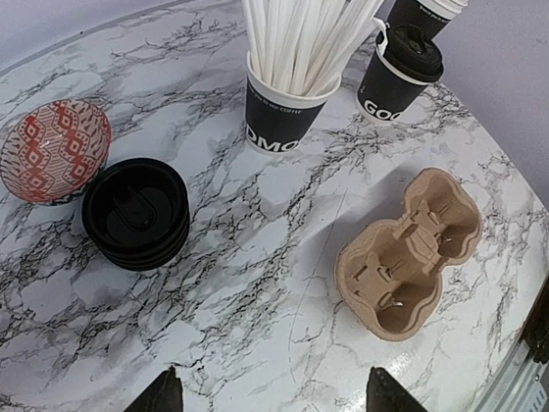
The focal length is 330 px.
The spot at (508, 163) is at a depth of 18.5 inches.
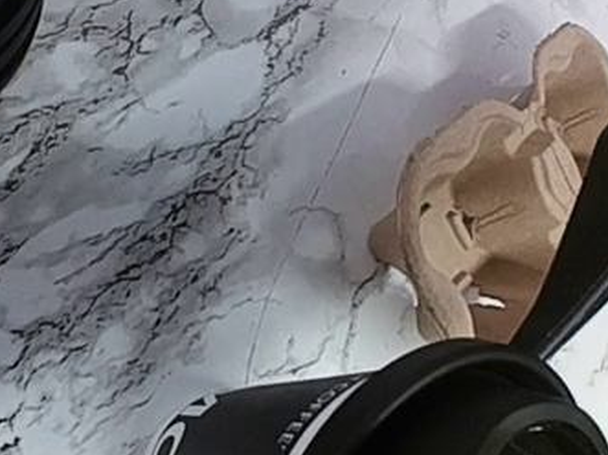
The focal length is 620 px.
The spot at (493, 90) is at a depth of 12.3 inches.
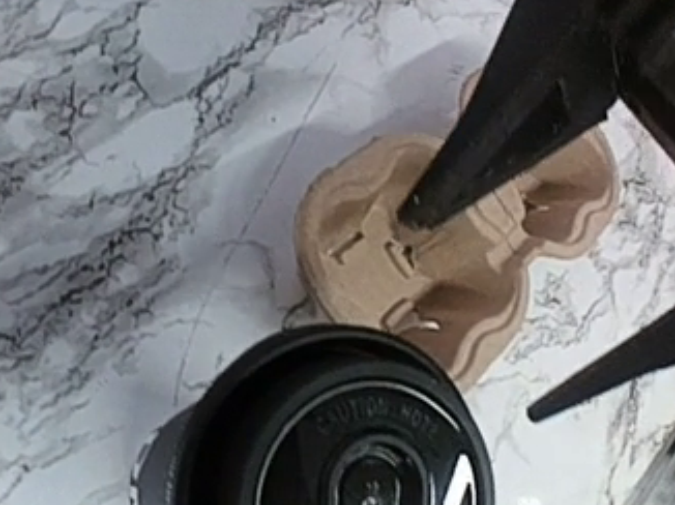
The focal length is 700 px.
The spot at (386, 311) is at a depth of 12.4 inches.
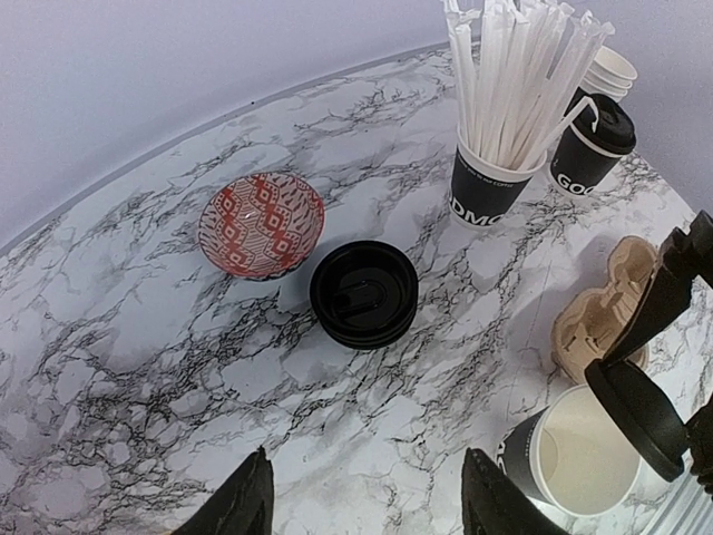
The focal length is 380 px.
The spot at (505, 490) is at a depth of 2.7 inches.
